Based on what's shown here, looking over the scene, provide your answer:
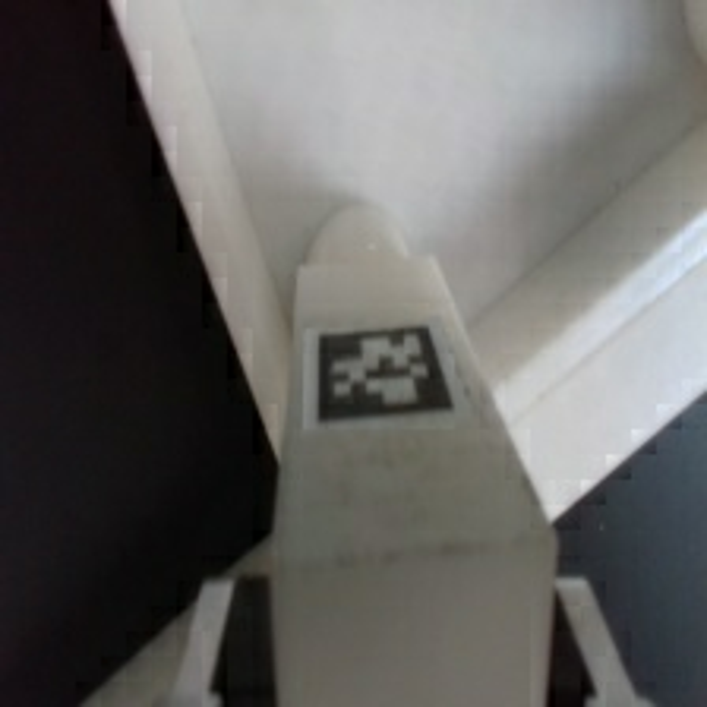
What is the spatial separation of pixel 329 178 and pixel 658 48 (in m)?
0.091

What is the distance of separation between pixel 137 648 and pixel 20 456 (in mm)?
48

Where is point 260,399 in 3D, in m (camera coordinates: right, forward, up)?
(-0.023, 0.115, -0.007)

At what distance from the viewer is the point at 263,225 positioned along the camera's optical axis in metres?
0.133

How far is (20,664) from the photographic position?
0.157 m

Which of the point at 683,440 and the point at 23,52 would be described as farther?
the point at 683,440

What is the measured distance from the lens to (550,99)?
5.32 inches

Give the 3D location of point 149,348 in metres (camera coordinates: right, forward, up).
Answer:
(-0.059, 0.140, 0.000)

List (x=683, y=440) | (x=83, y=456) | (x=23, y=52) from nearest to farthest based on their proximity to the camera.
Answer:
(x=23, y=52)
(x=83, y=456)
(x=683, y=440)

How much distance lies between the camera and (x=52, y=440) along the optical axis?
14.3 cm

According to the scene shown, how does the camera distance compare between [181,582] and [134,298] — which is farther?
[181,582]

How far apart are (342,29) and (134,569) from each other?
0.110 meters

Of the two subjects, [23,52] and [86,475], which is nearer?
[23,52]

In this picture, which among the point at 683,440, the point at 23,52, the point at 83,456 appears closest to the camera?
the point at 23,52

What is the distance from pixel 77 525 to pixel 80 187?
0.058 metres

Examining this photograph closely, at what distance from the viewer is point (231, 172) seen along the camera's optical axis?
12.8cm

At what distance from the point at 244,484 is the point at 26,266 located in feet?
0.220

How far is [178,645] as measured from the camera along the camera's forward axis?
5.92 inches

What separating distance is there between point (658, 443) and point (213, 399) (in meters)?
0.143

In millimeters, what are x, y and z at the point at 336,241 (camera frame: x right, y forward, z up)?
(-6, 129, 16)

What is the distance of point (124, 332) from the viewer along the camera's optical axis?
139mm

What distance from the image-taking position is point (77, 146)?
12.7cm

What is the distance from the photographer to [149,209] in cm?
13.2
